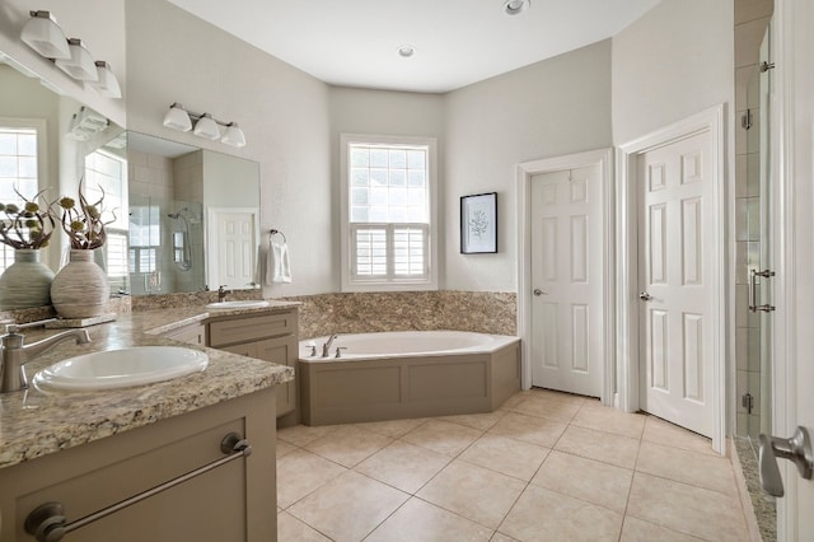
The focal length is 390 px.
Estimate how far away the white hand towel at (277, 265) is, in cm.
323.6
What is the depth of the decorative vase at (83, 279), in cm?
175.3
